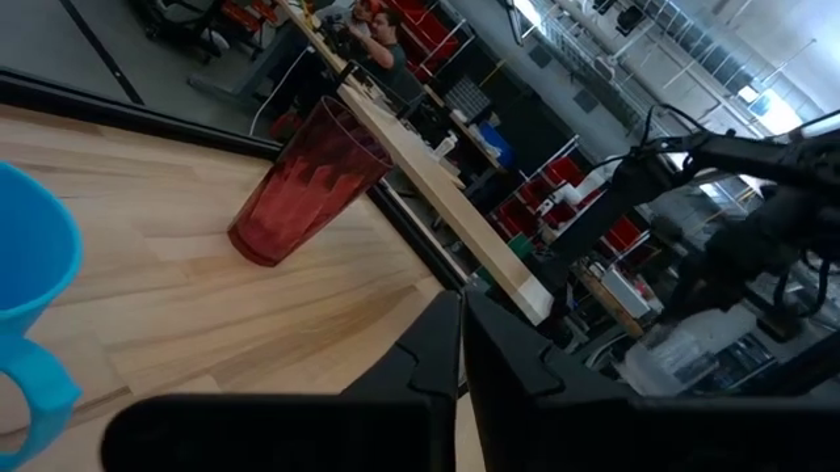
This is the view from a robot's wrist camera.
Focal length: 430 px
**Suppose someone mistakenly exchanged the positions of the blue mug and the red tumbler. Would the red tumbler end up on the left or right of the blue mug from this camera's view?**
Left.

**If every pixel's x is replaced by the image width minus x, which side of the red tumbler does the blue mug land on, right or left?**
Right.

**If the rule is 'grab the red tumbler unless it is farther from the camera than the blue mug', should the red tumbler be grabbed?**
No.

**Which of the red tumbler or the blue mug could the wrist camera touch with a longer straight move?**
The red tumbler.

